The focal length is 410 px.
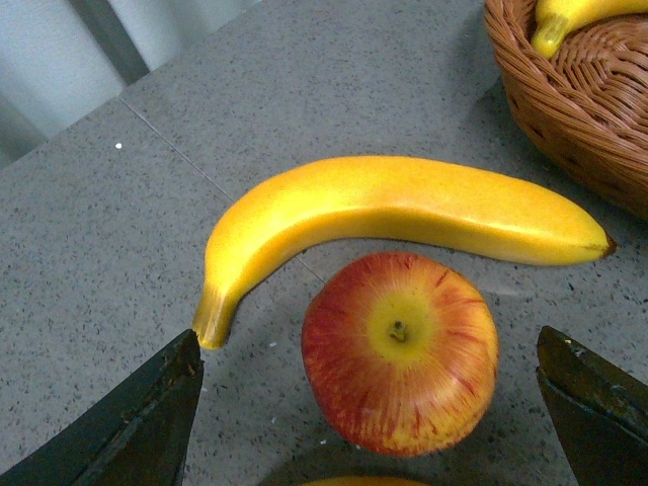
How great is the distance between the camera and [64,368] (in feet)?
0.68

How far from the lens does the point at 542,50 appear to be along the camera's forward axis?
0.22 metres

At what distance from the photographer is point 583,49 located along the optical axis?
0.25m

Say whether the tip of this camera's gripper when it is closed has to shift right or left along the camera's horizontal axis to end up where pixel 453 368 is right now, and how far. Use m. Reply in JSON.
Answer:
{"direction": "right", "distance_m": 0.027}

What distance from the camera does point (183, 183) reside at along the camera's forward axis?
259mm

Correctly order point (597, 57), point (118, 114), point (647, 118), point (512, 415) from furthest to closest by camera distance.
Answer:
1. point (118, 114)
2. point (597, 57)
3. point (647, 118)
4. point (512, 415)

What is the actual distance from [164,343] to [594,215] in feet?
0.76

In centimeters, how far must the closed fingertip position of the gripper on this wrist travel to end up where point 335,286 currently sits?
3.6

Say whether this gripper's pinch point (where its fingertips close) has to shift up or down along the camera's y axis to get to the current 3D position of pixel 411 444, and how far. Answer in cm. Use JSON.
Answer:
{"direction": "down", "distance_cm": 3.9}

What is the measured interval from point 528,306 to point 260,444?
0.454 feet

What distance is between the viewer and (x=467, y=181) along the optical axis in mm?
186

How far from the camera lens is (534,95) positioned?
172 mm

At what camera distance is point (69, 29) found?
0.28m

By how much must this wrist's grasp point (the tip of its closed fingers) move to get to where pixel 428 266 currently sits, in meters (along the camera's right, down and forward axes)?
(0.025, -0.012, 0.035)

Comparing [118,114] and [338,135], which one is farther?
[118,114]

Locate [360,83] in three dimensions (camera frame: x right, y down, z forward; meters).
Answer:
(0.026, -0.116, 0.283)

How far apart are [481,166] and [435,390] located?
158 mm

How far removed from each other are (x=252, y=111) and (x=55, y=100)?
15.3 cm

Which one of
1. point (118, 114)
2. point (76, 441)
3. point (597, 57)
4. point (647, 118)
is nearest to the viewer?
point (76, 441)

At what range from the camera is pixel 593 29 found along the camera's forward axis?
9.93 inches

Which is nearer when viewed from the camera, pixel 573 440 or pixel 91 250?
pixel 573 440

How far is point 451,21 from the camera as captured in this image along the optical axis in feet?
1.00

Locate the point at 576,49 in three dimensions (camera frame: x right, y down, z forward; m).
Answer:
(0.156, -0.123, 0.247)

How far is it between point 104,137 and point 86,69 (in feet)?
0.17

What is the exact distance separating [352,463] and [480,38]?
0.948ft

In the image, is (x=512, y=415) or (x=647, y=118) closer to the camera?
(x=512, y=415)

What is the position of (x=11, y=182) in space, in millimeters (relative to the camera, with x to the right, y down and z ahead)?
(-221, -47, 284)
